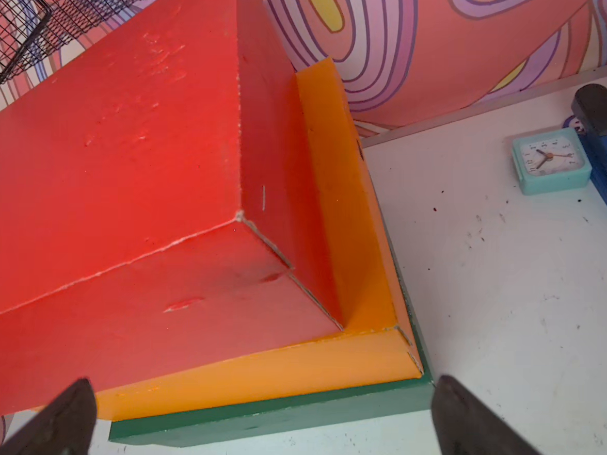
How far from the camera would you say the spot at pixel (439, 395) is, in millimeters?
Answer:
About 99 mm
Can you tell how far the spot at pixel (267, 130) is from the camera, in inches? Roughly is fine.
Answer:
About 7 in
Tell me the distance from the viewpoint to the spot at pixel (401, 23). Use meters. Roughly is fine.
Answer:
About 0.45 m
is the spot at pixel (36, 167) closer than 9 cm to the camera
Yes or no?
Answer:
No
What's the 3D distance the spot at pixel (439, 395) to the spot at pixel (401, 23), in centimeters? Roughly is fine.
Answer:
About 47 cm
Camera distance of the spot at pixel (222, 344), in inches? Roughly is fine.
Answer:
About 8 in
